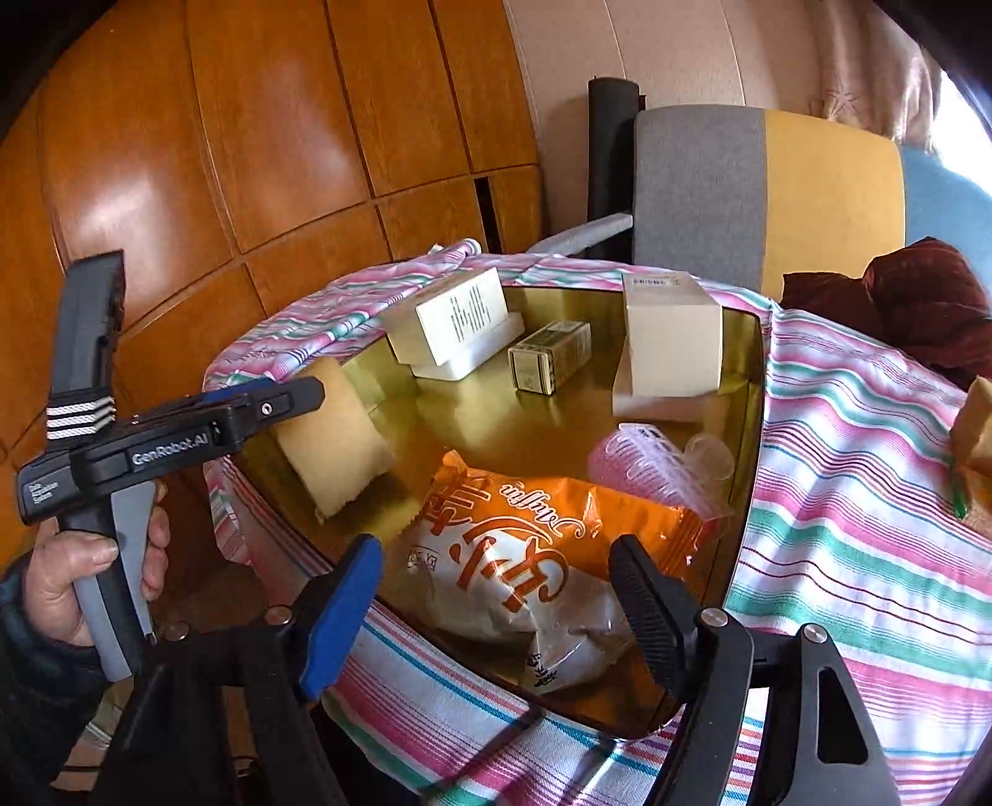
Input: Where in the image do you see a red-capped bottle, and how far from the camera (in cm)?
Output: I can't answer that: there isn't a red-capped bottle in the photo.
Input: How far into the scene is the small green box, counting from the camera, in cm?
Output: Roughly 24.4 centimeters.
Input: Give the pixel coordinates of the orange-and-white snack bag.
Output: [514, 545]
